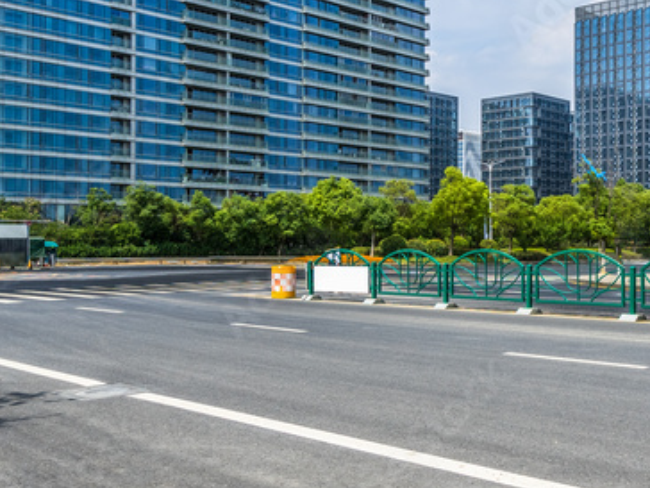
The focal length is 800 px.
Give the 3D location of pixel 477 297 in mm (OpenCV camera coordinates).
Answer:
(3928, 1360, 19768)

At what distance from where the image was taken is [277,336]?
14.0 m

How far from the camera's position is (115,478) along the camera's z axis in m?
5.86

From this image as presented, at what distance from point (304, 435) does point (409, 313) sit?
467 inches

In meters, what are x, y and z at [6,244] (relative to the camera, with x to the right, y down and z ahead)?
(-18.58, -0.03, 53.74)

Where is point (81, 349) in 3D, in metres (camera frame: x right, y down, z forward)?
(-3.46, 1.57, 12.96)

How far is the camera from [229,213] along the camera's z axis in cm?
7421

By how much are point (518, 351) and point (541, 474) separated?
248 inches

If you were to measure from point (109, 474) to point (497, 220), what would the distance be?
65250 millimetres

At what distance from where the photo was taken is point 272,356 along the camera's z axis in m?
11.5

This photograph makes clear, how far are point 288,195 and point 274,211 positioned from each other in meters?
2.88

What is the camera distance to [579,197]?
73748mm

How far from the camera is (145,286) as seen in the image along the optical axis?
30.9 metres

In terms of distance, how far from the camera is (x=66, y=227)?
7184 cm

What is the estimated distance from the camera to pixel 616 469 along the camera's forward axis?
5257mm

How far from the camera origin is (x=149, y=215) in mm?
71991

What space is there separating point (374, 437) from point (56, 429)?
2.78m

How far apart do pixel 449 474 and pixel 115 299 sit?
20.1m
